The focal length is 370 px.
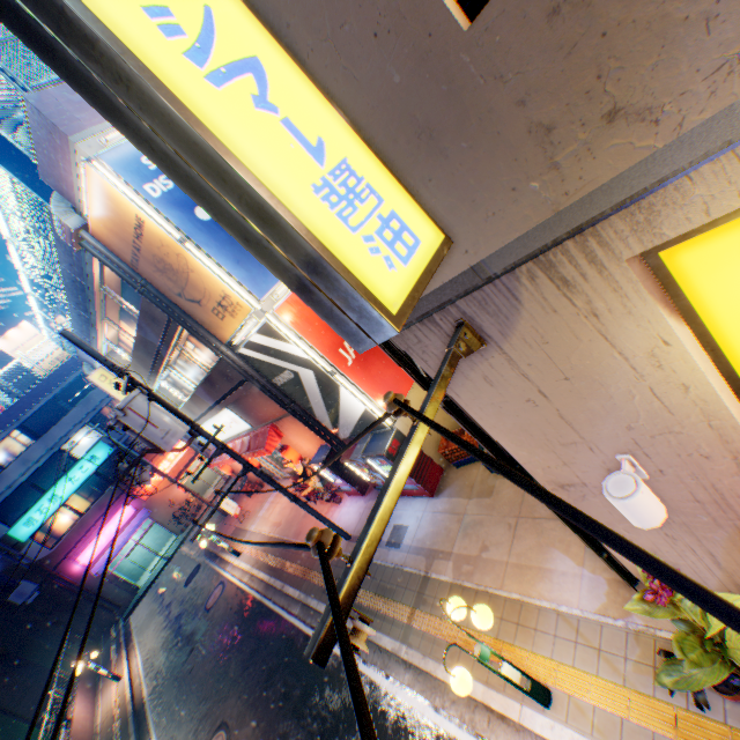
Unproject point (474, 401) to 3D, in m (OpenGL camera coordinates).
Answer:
(0.99, -0.30, -3.50)

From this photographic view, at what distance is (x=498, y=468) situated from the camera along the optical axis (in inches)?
48.8

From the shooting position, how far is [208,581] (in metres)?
19.6

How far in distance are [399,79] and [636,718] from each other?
7.23m

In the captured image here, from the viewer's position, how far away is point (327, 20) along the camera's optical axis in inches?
71.7

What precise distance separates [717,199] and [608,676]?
20.8 ft

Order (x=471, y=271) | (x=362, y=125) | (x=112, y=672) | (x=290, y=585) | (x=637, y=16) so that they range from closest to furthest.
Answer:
1. (x=637, y=16)
2. (x=362, y=125)
3. (x=471, y=271)
4. (x=290, y=585)
5. (x=112, y=672)

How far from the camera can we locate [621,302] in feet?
7.18

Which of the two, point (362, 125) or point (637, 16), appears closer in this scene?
point (637, 16)

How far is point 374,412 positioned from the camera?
9.89 meters

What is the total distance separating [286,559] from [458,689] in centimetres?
1125

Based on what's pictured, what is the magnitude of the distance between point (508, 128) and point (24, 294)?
9319 centimetres

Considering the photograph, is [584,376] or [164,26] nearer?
[164,26]

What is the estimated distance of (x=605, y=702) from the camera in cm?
497

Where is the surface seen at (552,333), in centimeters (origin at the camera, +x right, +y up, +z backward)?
(126, 25, -256)

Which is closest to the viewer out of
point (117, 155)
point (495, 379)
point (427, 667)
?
point (495, 379)

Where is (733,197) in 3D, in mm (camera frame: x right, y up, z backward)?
(1599, 760, -1627)

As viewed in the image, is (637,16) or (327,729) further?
(327,729)

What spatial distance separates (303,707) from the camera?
904 cm

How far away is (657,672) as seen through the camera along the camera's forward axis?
4.01 meters

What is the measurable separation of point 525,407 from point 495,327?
0.92m

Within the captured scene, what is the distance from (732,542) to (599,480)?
120cm

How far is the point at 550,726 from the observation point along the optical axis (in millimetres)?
5219
